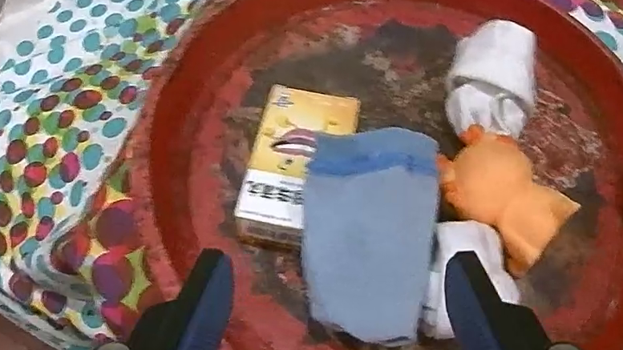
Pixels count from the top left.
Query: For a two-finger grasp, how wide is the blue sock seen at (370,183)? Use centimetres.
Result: About 5.8 cm.
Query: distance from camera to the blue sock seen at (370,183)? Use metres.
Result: Around 0.221 m.
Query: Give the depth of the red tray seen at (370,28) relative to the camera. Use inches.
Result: Around 14.1 in.
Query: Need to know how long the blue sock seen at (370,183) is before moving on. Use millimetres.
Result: It measures roughly 93 mm.
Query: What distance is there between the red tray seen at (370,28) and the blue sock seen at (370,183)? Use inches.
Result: Somewhere around 6.7 in.
